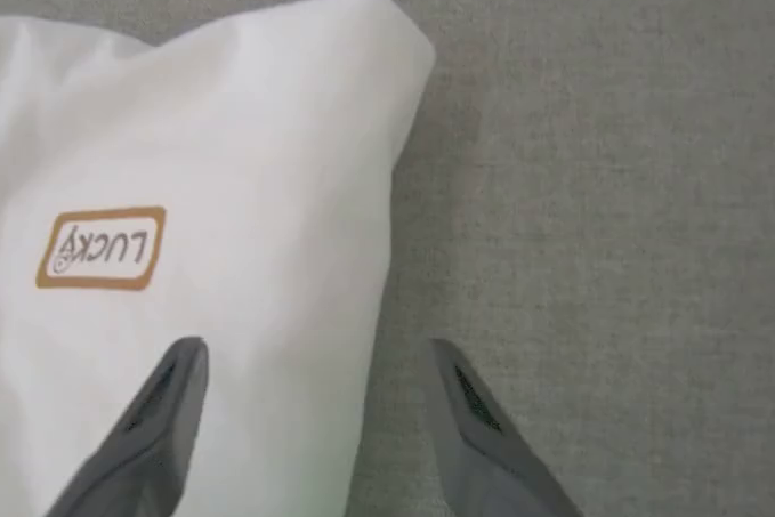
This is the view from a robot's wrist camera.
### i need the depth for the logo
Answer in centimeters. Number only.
15.0

